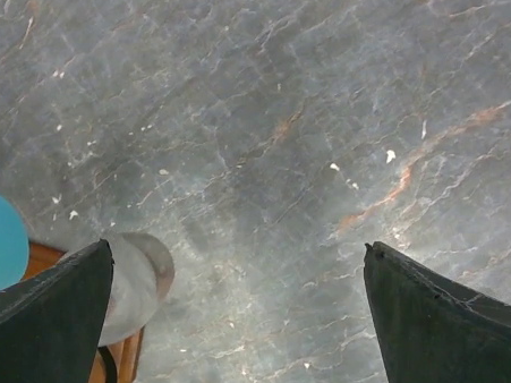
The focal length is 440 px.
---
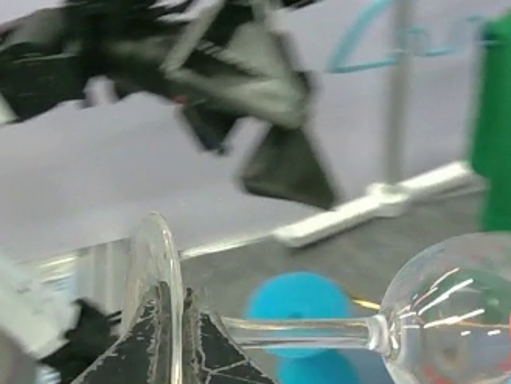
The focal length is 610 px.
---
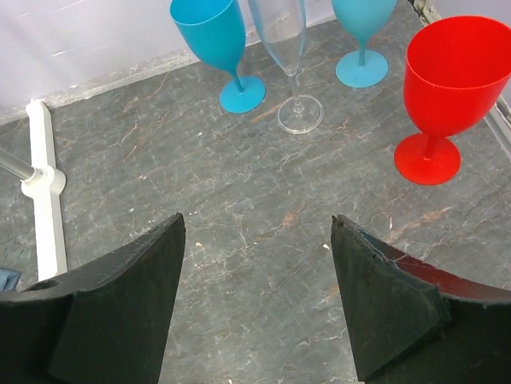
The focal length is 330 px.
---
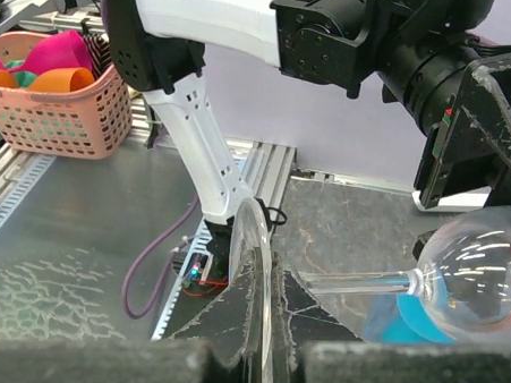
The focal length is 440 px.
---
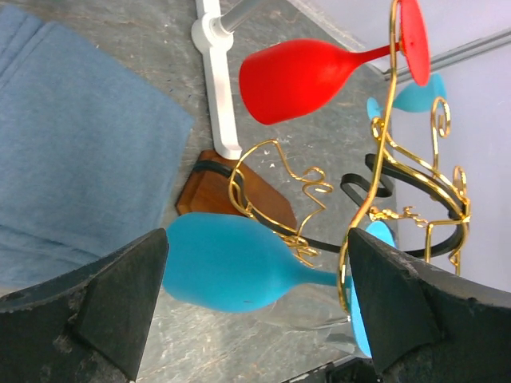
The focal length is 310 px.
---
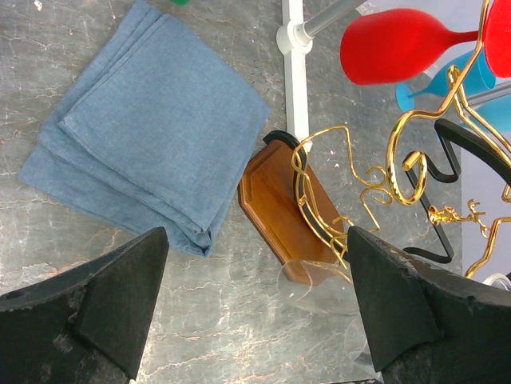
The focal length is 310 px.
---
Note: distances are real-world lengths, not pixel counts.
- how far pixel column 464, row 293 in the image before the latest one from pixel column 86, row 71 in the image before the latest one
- 372 mm
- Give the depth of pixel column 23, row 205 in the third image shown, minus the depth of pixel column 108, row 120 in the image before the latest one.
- 200 mm
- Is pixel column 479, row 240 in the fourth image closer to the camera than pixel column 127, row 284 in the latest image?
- no
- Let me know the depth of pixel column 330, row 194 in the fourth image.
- 836 mm
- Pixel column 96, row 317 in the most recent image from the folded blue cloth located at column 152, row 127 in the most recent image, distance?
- 290 mm
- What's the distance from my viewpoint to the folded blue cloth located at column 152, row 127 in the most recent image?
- 344 mm
